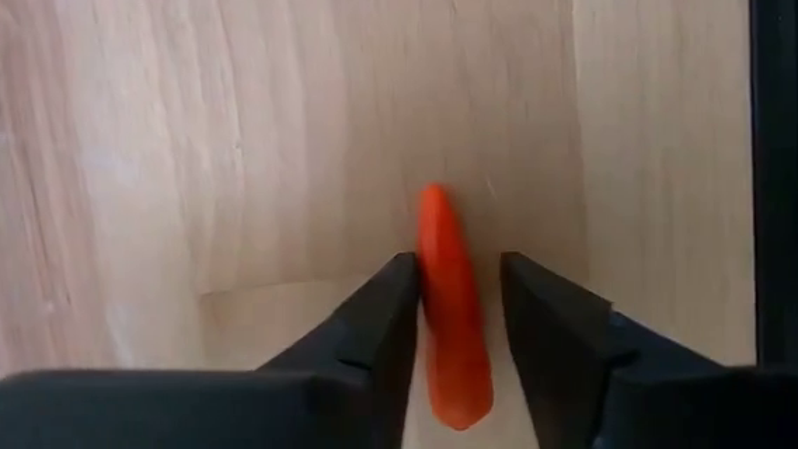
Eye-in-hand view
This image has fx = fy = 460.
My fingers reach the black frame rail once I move 78 mm to the right, 29 mm up and 7 mm forward.
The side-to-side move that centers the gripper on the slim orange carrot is 2 mm to the left.
